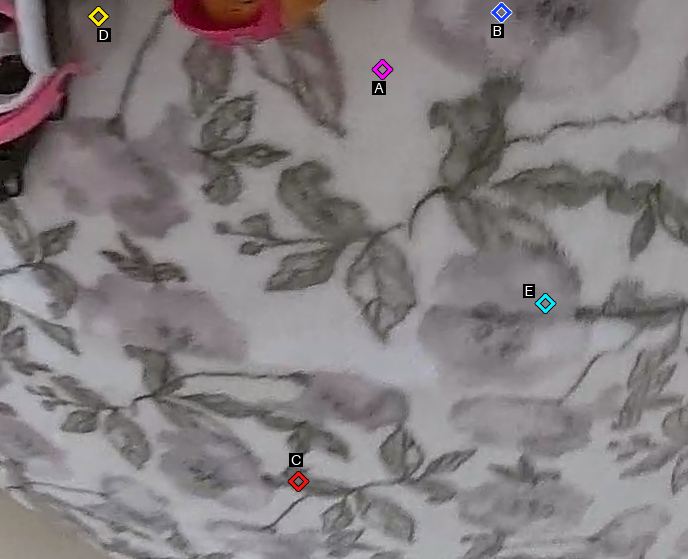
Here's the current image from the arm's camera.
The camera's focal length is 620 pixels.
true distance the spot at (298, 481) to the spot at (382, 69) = 225 mm
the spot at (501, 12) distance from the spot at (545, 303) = 113 mm
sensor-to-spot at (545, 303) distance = 229 mm
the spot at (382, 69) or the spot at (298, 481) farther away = The spot at (298, 481)
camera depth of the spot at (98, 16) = 186 mm
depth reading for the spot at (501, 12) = 168 mm
